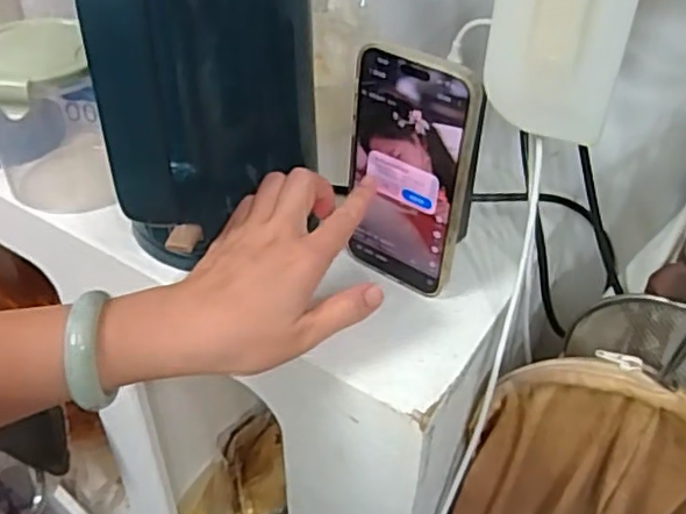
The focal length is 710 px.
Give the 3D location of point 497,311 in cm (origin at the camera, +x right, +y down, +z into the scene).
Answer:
(10.3, 3.6, 47.1)

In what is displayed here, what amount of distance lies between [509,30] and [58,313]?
0.274m

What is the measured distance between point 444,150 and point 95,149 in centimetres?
32.9

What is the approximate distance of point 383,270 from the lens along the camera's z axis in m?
0.489

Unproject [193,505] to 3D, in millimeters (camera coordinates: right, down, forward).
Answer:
(-178, 296, 875)

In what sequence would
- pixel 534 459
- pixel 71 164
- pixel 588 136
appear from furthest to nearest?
pixel 71 164
pixel 534 459
pixel 588 136

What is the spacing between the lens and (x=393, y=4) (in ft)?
1.816

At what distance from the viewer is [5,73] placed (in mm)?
469

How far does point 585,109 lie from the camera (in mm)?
349

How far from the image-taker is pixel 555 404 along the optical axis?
1.535ft

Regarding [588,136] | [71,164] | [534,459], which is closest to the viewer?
[588,136]

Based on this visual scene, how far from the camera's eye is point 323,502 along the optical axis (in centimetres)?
55.9

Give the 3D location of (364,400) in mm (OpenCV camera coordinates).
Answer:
(13, 85, 425)

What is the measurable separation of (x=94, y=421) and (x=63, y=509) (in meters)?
0.206

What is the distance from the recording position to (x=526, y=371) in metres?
0.460

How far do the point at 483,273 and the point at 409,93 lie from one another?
0.155 meters

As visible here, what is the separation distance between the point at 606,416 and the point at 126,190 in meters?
0.324

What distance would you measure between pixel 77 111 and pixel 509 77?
1.253 feet

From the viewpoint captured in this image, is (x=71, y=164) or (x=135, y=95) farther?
(x=71, y=164)

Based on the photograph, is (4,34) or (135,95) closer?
(135,95)

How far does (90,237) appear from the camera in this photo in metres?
0.530

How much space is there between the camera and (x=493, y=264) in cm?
50.7

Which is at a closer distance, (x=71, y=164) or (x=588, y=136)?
(x=588, y=136)
